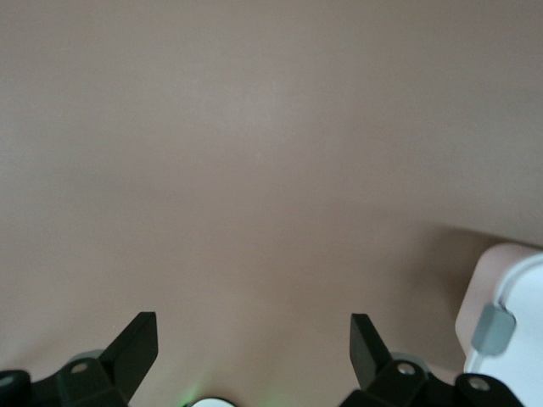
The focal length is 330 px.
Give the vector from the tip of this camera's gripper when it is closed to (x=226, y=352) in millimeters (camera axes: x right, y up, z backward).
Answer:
(-90, -242, -522)

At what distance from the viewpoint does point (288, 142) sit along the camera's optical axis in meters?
0.588

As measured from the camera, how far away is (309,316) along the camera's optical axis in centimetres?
63.5

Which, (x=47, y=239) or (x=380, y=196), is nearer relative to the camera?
(x=380, y=196)

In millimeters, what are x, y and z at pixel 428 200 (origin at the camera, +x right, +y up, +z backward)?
(261, 11, -555)

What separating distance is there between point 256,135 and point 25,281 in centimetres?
65.8

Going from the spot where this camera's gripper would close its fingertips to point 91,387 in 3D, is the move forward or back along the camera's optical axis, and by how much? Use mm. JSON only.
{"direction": "back", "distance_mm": 68}

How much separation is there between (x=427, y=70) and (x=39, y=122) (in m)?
0.762

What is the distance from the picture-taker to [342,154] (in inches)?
22.52

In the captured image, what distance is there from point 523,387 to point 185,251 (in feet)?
1.888

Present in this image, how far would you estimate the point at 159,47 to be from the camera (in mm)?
609

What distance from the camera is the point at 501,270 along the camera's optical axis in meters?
0.427

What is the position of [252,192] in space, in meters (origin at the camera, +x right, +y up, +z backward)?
(-0.041, 0.028, -0.618)

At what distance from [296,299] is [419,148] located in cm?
35.2

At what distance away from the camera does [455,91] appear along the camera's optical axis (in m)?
0.519

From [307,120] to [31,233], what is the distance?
0.668 meters

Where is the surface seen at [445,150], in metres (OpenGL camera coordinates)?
(0.280, 0.093, -0.537)

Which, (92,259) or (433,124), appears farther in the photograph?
(92,259)

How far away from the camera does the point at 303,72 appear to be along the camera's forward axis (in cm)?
56.3

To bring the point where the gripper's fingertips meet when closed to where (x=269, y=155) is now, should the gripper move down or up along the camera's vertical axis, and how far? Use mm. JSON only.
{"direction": "up", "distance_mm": 156}

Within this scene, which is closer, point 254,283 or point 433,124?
point 433,124

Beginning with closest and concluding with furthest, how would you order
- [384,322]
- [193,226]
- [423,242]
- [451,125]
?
1. [451,125]
2. [423,242]
3. [384,322]
4. [193,226]

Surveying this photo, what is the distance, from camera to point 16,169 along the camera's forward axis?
72.2 cm

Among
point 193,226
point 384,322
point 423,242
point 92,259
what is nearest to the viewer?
point 423,242

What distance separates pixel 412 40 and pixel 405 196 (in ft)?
0.824

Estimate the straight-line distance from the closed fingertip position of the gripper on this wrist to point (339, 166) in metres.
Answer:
0.451

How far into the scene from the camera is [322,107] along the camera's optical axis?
0.566 metres
